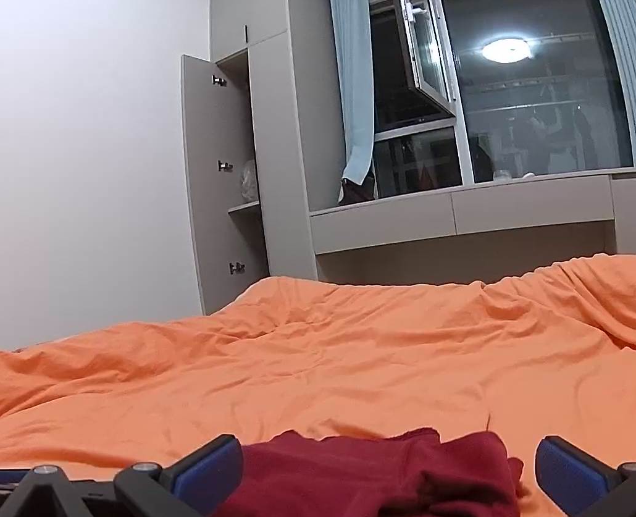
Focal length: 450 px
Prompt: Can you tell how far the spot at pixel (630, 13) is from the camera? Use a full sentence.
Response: In this image, the depth of the spot at pixel (630, 13) is roughly 180.5 centimetres.

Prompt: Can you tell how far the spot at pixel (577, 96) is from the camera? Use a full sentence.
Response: In this image, the depth of the spot at pixel (577, 96) is roughly 238.4 centimetres.

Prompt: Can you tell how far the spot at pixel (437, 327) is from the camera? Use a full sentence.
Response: In this image, the depth of the spot at pixel (437, 327) is roughly 101.1 centimetres.

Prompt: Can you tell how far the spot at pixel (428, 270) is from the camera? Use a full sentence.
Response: In this image, the depth of the spot at pixel (428, 270) is roughly 215.0 centimetres.

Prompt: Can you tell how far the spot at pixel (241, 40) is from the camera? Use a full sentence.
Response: In this image, the depth of the spot at pixel (241, 40) is roughly 245.5 centimetres.

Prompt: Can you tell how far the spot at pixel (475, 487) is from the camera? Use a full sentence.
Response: In this image, the depth of the spot at pixel (475, 487) is roughly 25.4 centimetres.

